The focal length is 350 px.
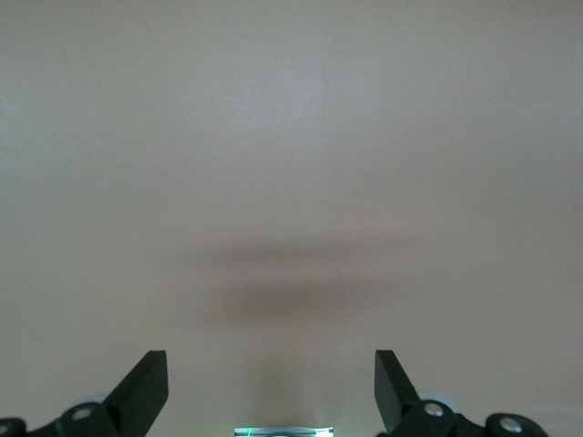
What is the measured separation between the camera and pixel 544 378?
651mm

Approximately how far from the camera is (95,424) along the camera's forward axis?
3.90 inches

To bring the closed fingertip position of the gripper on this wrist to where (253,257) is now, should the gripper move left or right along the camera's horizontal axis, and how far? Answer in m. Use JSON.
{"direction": "left", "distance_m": 0.061}

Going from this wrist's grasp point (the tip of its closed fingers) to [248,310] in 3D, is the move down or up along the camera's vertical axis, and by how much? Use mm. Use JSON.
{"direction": "down", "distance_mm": 98}

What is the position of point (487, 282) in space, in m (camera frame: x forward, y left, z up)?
(0.620, -0.342, -0.107)

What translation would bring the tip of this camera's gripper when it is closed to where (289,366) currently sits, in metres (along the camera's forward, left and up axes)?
(0.492, -0.001, -0.206)

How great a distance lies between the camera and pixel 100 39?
0.558 metres

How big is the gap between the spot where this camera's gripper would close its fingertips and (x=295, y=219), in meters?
0.447

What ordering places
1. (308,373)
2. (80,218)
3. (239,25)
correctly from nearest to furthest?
(239,25)
(80,218)
(308,373)

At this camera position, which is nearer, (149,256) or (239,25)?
(239,25)

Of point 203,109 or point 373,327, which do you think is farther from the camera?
point 373,327

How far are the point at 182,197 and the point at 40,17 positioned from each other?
0.352m

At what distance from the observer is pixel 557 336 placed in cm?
63.6

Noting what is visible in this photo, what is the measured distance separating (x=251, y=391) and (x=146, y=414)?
0.592m

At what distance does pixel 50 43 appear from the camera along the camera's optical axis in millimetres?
560

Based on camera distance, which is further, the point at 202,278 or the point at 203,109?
the point at 202,278

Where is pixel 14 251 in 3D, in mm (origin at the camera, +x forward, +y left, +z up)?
(624, 500, -52)

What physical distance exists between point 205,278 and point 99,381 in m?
0.300

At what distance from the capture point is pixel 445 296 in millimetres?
626

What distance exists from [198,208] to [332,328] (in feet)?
1.049

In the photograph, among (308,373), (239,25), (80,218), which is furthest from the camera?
(308,373)

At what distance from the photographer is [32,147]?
1.937ft

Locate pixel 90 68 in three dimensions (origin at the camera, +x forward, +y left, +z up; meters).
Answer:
(0.566, 0.330, 0.249)

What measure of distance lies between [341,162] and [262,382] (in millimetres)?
432

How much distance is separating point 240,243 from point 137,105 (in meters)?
0.285

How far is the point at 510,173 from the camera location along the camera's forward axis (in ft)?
1.921

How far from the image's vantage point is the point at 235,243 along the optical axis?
61.5 cm
